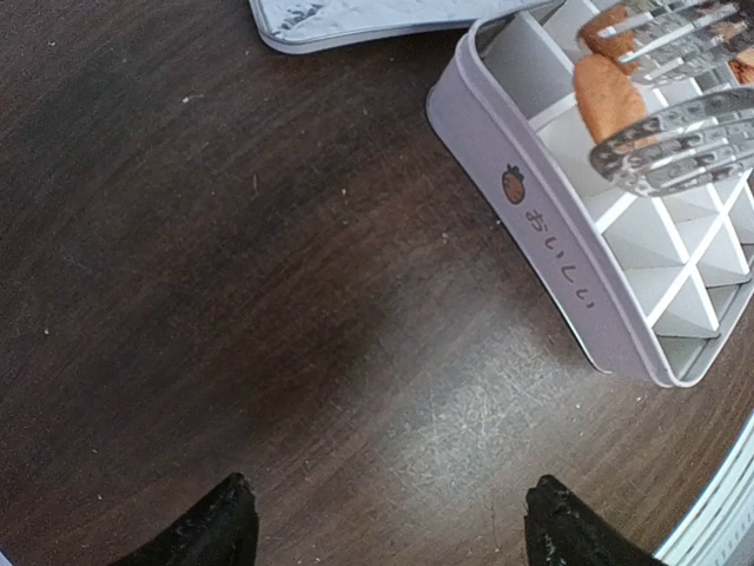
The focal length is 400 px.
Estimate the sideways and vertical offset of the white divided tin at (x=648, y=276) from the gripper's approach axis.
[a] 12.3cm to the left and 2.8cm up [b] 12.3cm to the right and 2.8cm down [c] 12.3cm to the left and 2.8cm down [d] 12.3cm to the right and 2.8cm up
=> d
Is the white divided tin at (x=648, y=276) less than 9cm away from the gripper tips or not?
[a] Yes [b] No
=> b
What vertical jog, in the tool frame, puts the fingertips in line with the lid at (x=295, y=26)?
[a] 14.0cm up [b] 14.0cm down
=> a
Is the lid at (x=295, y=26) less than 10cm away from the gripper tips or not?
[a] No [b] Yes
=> a
